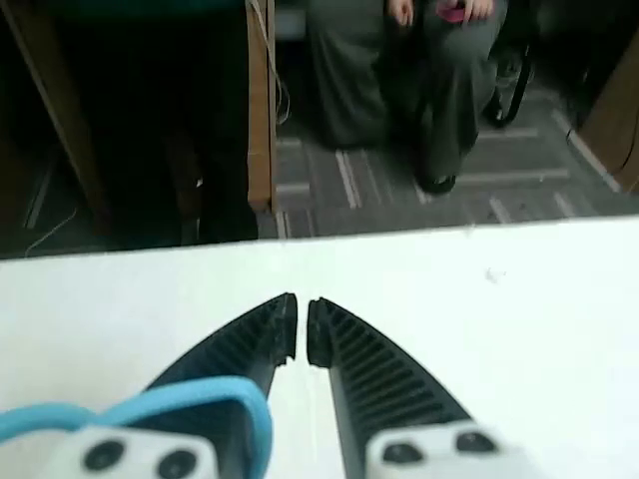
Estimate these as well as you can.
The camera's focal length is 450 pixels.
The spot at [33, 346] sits 29.4 centimeters from the camera.
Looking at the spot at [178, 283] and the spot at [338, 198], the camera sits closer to the spot at [178, 283].
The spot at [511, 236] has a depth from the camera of 40.5 centimeters.
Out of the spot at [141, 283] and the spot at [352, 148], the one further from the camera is the spot at [352, 148].
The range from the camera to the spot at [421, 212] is 143.3 centimeters.
